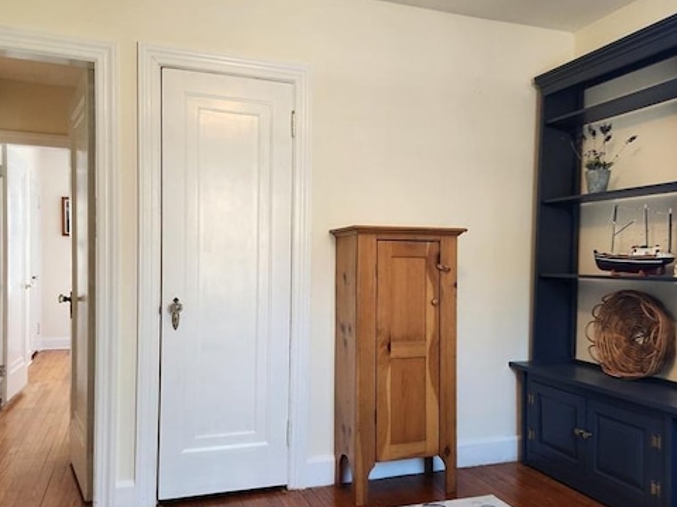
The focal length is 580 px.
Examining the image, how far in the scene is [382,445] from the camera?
2773 millimetres

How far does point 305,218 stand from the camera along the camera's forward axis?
118 inches

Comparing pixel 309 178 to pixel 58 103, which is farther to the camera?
pixel 58 103

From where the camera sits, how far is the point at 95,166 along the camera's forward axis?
2721mm

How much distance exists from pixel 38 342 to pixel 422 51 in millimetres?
6573

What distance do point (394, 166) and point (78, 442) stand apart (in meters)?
2.21

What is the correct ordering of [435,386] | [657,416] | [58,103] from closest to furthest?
[657,416] < [435,386] < [58,103]

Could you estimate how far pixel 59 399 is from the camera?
194 inches

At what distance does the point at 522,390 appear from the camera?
3.36 meters

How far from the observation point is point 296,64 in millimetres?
3002

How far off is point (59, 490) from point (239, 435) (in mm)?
945

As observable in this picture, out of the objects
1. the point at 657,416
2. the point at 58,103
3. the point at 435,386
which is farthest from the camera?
the point at 58,103

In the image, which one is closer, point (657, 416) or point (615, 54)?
point (657, 416)

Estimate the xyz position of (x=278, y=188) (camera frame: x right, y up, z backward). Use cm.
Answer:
(-30, 33, -296)

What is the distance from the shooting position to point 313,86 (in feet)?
10.0

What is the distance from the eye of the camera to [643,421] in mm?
2495

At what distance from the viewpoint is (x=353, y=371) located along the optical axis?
9.13 ft

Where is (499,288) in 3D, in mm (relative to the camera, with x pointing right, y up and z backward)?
(954, -205, -3407)

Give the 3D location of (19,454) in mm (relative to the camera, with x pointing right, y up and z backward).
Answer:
(-1890, -1192, -3452)

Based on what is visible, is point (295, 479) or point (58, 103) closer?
point (295, 479)

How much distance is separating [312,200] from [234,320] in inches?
28.5

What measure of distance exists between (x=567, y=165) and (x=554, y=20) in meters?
0.83

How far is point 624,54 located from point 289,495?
274 cm
